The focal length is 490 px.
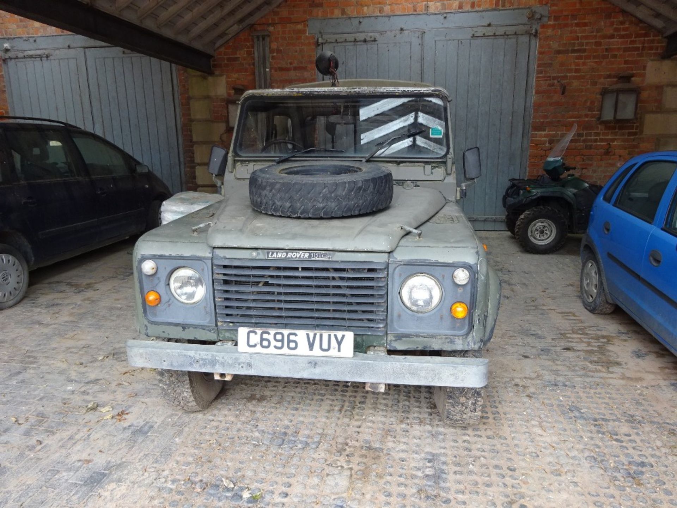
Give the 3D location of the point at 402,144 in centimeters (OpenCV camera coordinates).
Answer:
(49, -84, 377)

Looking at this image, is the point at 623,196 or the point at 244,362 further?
the point at 623,196

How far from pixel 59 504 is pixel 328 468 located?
1348 mm

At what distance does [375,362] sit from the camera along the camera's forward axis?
2.38 metres

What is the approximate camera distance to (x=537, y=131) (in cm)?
808

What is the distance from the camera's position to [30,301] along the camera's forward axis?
213 inches

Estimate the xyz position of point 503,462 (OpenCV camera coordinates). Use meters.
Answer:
(0.91, 1.14, 2.70)

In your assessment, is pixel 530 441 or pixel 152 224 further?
pixel 152 224

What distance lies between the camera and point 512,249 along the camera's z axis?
7.50m

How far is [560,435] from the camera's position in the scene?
293 cm

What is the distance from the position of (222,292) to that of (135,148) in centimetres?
814

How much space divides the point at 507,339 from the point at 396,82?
2.67 metres

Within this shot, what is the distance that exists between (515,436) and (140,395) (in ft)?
8.18

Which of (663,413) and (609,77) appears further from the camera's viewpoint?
(609,77)

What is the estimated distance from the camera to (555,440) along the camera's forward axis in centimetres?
289

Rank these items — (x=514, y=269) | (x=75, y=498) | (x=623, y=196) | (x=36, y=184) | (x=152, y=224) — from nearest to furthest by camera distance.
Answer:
(x=75, y=498), (x=623, y=196), (x=36, y=184), (x=514, y=269), (x=152, y=224)

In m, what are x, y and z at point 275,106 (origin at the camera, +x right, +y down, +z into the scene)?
(-0.50, -1.18, 3.93)

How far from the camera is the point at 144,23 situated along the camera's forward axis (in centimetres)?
632

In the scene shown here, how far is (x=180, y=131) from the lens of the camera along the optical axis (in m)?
9.31

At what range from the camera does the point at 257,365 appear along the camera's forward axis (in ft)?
8.11

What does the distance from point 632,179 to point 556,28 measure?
4.56m

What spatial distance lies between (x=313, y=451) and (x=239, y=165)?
7.35 feet

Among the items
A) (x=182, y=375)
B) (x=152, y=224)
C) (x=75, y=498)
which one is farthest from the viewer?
(x=152, y=224)
